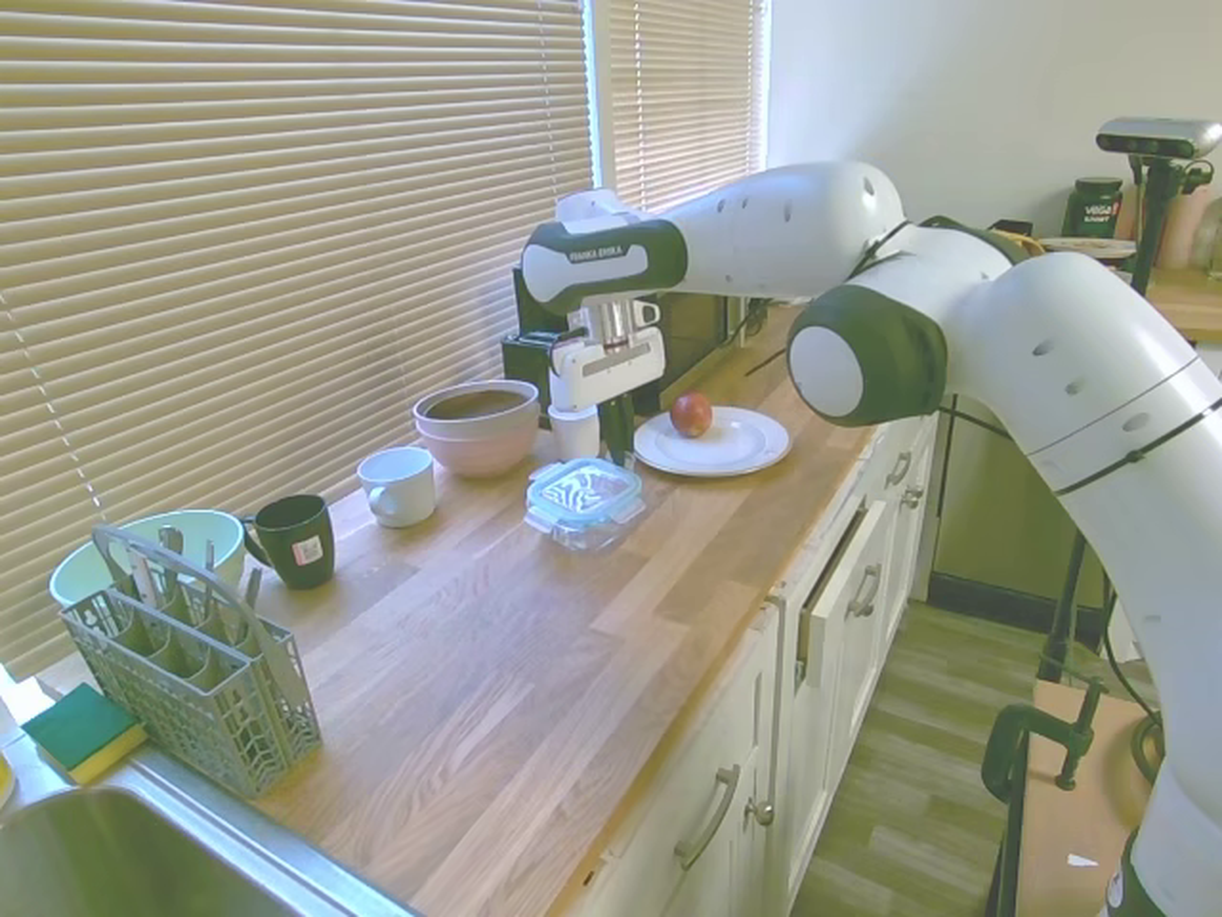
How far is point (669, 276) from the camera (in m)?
0.679
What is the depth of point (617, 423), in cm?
100.2
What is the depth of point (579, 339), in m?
0.942
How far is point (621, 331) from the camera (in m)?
0.942
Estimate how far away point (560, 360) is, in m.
0.916
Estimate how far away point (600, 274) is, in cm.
74.2
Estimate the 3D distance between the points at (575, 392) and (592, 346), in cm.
6.4
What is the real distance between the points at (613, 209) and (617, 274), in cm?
17.9
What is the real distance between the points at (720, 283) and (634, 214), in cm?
22.2
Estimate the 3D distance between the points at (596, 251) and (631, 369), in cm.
28.1
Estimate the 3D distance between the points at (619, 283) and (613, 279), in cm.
0.8
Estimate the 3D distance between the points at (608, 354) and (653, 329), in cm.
8.6
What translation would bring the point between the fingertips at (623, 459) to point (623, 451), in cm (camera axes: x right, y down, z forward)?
0.0, -1.0, -1.9
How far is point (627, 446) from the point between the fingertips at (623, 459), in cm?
2.2
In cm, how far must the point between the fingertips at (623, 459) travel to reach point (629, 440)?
3.0
